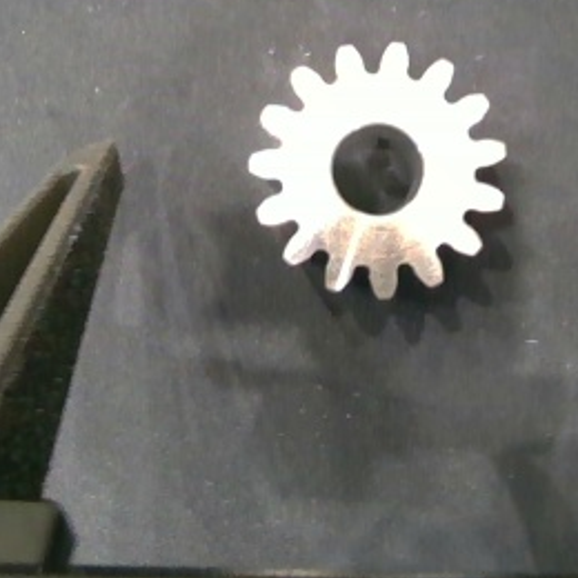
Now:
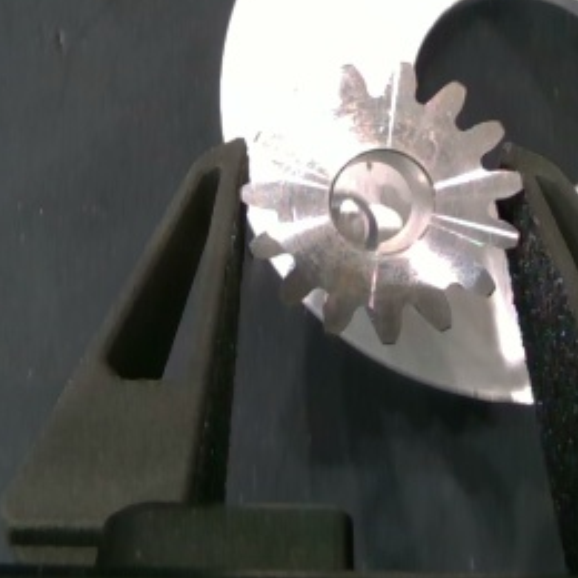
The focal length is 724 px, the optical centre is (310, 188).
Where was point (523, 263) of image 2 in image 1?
on the gripper
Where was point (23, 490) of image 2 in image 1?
on the gripper
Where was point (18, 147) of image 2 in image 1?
out of view
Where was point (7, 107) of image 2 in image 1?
out of view
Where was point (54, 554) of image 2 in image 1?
on the gripper
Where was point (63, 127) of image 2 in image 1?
out of view
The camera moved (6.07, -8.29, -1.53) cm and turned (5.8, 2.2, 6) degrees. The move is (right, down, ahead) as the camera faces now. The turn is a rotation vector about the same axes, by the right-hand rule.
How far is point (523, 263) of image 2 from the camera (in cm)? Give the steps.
Match in image 1: it moves with the camera, so can't triangulate
Depth ≈ 11.0 cm
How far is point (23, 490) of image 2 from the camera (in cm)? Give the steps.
Match in image 1: it moves with the camera, so can't triangulate
Depth ≈ 6.6 cm
